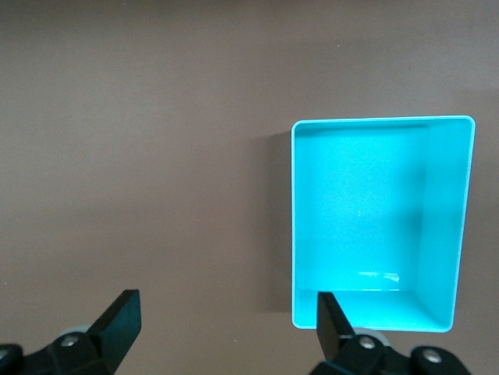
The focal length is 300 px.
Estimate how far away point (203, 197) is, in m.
0.55
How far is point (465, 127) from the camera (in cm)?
40.1
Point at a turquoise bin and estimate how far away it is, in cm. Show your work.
Pixel: (448, 227)
Edge pixels: (292, 224), (464, 224)
Apparent size = 464 - 292 = 172 px
Real size ≈ 25.6 cm
Depth = focal length * real size / apparent size = 300 * 25.6 / 172 = 44.7 cm
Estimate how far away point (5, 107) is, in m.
0.55
